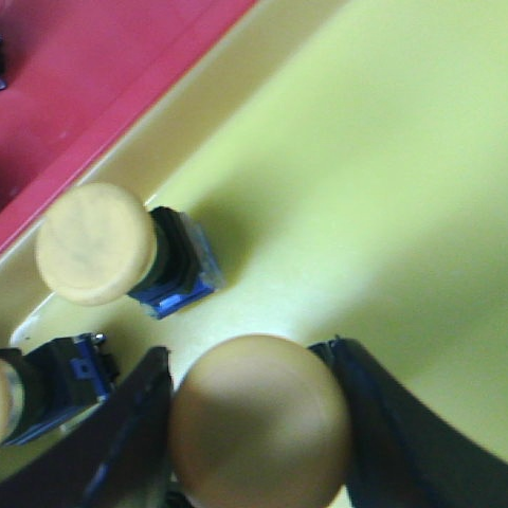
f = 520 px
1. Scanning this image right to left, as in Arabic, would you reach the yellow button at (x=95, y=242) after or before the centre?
after
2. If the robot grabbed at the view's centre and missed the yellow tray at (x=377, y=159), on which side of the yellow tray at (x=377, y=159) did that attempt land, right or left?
left
